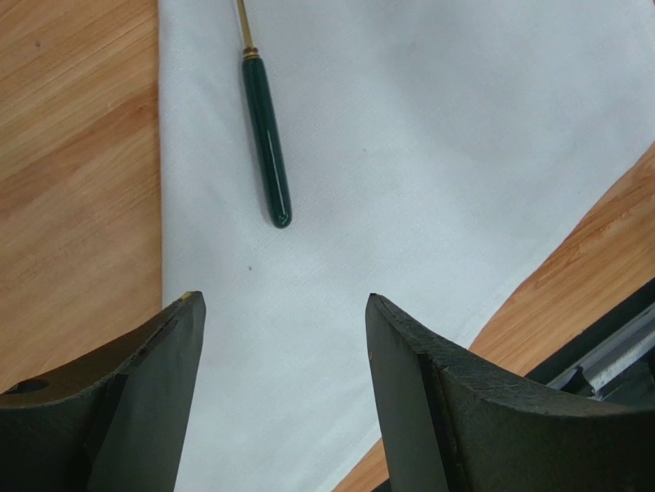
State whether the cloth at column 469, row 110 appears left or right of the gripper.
The lateral correction needed for the cloth is to the right.
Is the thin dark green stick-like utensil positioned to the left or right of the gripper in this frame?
Compared with the jaws, the thin dark green stick-like utensil is off to the left.
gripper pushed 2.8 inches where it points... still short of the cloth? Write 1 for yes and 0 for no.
1
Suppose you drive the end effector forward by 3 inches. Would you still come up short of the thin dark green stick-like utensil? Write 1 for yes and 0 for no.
1
